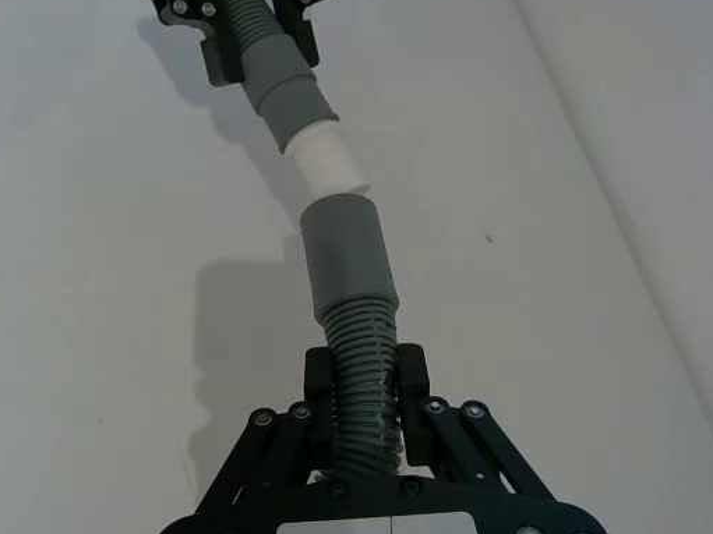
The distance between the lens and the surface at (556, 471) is 32.9 centimetres.
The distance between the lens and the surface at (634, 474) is 35.6 centimetres.
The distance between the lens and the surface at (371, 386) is 15.8 centimetres.
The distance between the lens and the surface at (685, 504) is 36.7 centimetres.
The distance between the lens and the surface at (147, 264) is 26.9 centimetres.
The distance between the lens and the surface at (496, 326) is 34.5 centimetres.
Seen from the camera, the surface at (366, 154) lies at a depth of 34.5 centimetres.
